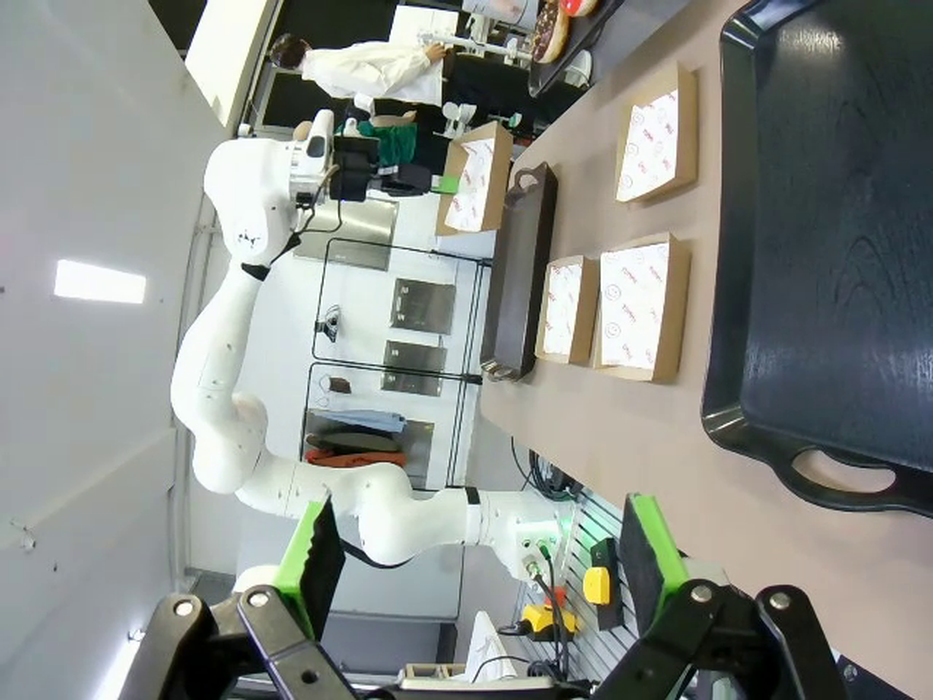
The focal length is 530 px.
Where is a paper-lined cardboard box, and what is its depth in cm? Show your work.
Pixel: (572, 283)
Endpoints: (561, 363), (576, 257)
Apparent span = sqrt((576 - 561)^2 + (363 - 257)^2) = 107 px
True span ≈ 14.6 cm
Depth = focal length * true span / apparent span = 530 * 14.6 / 107 = 72.3 cm
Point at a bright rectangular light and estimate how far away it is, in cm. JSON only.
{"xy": [79, 280], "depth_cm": 210.1}
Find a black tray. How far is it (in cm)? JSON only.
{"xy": [821, 353], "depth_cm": 30.6}
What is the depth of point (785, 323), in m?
0.343
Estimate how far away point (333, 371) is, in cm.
414.8
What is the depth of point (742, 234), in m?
0.387
